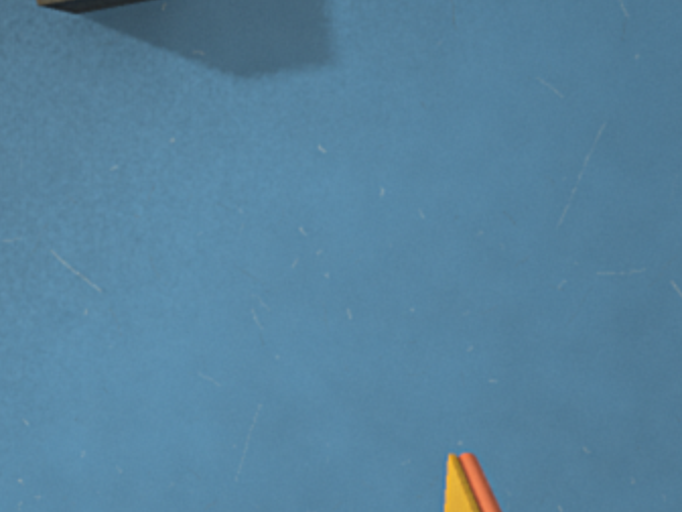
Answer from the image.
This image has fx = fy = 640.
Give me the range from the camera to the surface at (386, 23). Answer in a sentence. The surface at (386, 23) sits about 29.2 cm away.
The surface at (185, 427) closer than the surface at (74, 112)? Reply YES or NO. NO.
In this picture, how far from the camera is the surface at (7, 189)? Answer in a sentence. The depth is 30.6 cm.
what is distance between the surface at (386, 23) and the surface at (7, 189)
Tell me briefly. About 19.4 cm, straight-line.
